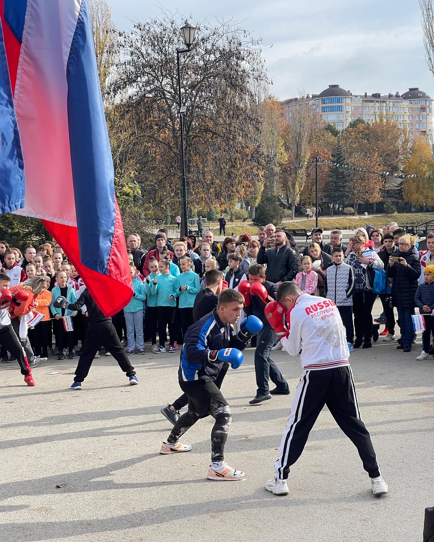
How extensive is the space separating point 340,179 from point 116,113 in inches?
1994

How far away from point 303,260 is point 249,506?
20.7 feet

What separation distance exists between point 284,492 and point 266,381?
9.20 ft

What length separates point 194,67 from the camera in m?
27.0

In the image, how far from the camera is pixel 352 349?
10.7 meters

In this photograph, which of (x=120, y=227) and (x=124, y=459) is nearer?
(x=120, y=227)

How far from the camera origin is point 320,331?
4938 millimetres

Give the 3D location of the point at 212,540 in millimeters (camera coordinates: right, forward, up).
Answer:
(-29, 4234, -1907)

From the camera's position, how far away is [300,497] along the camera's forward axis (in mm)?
4922

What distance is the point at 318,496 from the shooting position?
4914mm

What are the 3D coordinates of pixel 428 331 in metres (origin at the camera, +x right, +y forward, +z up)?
(3.48, 9.87, -1.00)

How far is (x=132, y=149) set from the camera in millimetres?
24953

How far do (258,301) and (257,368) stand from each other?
90 centimetres

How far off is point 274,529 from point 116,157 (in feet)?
60.5

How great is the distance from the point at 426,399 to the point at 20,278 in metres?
7.74

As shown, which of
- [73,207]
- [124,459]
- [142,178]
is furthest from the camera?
[142,178]

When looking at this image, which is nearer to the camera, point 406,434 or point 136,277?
point 406,434

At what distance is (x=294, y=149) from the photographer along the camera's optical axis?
62719 mm

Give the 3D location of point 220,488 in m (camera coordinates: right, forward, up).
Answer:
(0.03, 5.16, -1.88)

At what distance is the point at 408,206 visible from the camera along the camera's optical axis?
78.2m

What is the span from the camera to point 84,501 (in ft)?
16.3

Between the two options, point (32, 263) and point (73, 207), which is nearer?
point (73, 207)

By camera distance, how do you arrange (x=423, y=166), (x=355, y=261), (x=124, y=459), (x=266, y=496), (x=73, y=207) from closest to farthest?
(x=73, y=207) < (x=266, y=496) < (x=124, y=459) < (x=355, y=261) < (x=423, y=166)
